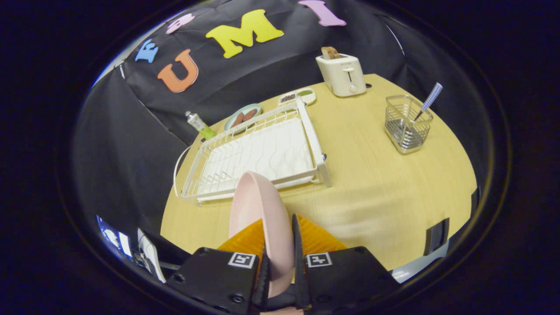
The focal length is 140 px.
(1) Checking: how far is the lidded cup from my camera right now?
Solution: There isn't a lidded cup in this view.
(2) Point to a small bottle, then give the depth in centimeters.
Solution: (200,125), 55.3cm
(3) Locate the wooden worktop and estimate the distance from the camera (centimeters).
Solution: (376,192), 21.9cm
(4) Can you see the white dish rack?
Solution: Yes.
